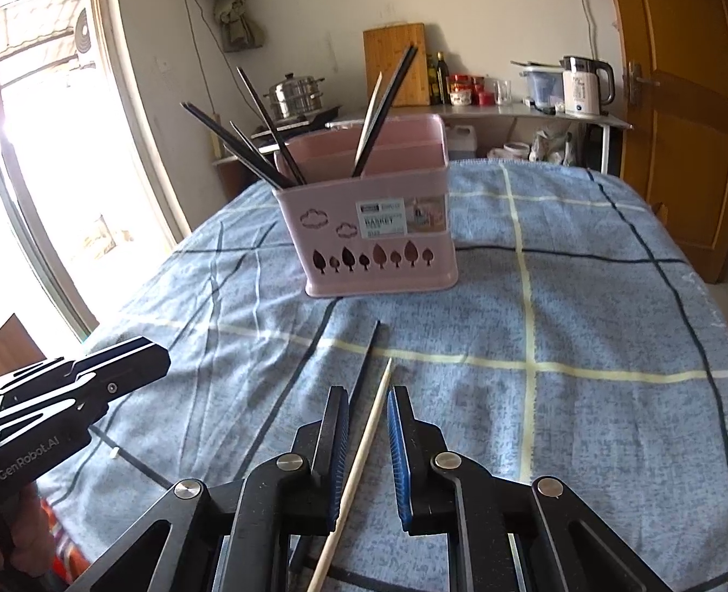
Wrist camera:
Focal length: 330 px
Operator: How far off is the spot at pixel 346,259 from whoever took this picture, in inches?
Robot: 11.8 inches
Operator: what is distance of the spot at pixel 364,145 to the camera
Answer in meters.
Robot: 0.235 meters
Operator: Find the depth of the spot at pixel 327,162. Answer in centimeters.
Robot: 28.6 centimeters
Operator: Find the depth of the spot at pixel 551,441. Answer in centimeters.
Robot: 15.9 centimeters
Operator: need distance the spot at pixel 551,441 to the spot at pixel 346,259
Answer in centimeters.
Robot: 22.1 centimeters
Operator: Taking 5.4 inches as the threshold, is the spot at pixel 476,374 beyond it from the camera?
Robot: Yes
